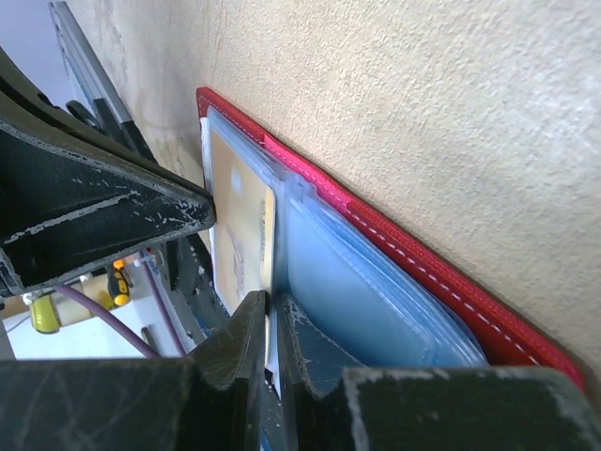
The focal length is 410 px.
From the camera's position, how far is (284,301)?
126 millimetres

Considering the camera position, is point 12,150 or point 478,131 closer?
point 478,131

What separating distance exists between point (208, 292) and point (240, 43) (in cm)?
17.0

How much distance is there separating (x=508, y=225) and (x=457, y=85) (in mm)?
26

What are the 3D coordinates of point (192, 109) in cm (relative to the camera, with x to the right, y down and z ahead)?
(-5.1, -5.4, 18.9)

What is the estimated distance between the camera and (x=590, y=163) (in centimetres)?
5.9

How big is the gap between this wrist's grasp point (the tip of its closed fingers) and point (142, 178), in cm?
7.1

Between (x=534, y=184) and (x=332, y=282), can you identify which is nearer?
(x=534, y=184)

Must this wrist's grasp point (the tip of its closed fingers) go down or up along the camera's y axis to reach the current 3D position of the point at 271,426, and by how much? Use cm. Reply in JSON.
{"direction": "down", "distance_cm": 8.5}

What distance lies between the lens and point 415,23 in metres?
0.075

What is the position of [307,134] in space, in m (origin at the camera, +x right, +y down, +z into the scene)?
(0.002, -0.025, 0.115)

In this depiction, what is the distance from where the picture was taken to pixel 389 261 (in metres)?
0.094

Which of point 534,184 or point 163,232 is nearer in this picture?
point 534,184

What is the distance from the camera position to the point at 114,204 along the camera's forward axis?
16.2 centimetres

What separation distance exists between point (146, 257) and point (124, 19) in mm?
264

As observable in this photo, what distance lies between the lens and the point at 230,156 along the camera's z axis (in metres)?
0.150

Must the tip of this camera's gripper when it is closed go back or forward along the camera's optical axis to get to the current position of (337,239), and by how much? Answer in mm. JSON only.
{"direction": "back", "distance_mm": 41}

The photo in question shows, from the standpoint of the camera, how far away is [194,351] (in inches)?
3.36

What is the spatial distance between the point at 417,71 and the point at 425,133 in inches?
0.46

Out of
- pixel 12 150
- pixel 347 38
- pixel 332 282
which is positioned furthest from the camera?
pixel 12 150

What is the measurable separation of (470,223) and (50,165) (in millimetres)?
146

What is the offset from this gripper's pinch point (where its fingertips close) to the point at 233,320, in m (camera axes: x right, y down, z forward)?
(-0.007, -0.003, -0.042)

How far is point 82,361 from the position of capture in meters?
0.033

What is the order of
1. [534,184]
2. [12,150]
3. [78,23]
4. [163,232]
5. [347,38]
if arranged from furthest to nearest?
[78,23] → [163,232] → [12,150] → [347,38] → [534,184]

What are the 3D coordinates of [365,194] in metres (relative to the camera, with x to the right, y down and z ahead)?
(0.016, -0.008, 0.102)

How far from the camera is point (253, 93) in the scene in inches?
5.31

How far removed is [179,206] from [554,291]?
0.139 m
